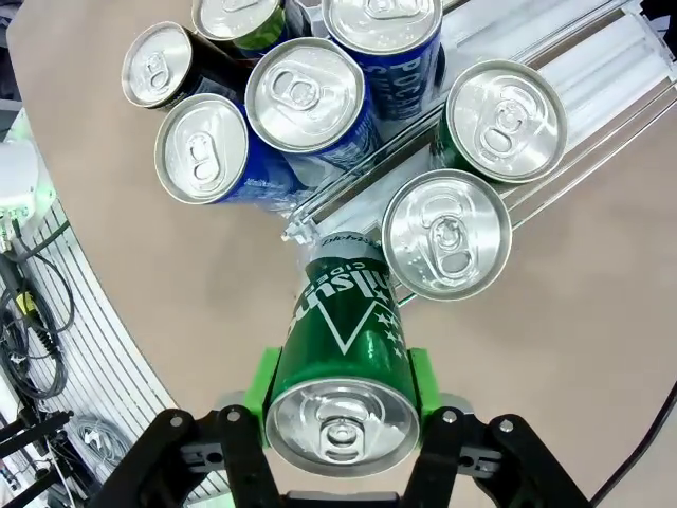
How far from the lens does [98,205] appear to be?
34.6 cm

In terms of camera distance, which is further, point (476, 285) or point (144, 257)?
point (144, 257)

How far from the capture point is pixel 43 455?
61.0 cm

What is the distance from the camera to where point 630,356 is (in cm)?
26.1

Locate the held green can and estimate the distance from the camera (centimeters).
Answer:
(342, 349), 11.2 centimeters

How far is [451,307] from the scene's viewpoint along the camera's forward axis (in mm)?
290

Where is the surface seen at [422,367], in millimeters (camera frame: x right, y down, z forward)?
(30, 36, 127)

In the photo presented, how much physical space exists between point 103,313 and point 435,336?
0.520m

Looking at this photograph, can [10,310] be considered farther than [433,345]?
Yes

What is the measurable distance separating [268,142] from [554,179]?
223 millimetres

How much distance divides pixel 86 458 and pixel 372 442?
85.4cm

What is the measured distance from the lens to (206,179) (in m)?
0.161

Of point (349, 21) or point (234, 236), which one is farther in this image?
point (234, 236)

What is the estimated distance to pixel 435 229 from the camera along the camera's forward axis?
0.479 ft

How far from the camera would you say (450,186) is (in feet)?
0.468

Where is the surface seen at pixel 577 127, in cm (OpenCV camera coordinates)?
(18.5, -10.5, 23.9)

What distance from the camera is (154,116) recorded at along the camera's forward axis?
317 millimetres

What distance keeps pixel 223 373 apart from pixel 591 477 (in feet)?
1.305
